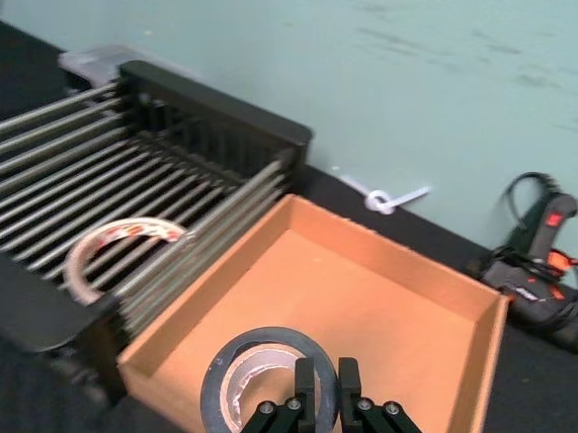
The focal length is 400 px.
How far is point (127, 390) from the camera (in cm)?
24.7
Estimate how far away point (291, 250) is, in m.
0.364
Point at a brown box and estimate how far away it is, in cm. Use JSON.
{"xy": [421, 326], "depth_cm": 32.6}
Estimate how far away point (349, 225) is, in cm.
34.5
